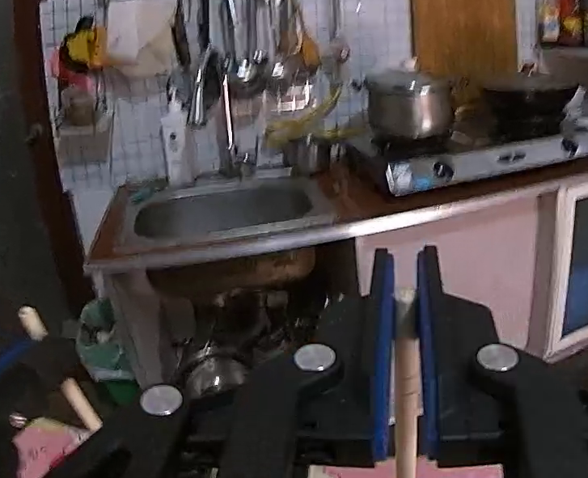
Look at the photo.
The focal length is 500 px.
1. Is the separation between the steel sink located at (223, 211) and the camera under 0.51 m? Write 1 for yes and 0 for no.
0
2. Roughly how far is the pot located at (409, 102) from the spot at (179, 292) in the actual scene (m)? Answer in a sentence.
It comes to 0.75 m.
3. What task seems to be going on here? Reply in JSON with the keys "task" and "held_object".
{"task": "holding a stick in a kitchen; the goal is unclear", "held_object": "thin light wooden stick or handle"}
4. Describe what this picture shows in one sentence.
A black gripper with blue-lined jaws holds a light wooden stick in a kitchen with a metal sink, hanging utensils, and a stove with a lidded pot on it.
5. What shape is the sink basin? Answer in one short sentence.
The sink basin is roughly rectangular with rounded corners.
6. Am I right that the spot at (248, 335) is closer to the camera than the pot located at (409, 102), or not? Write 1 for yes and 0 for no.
0
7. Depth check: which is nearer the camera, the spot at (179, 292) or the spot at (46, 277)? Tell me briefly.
Should be the spot at (179, 292).
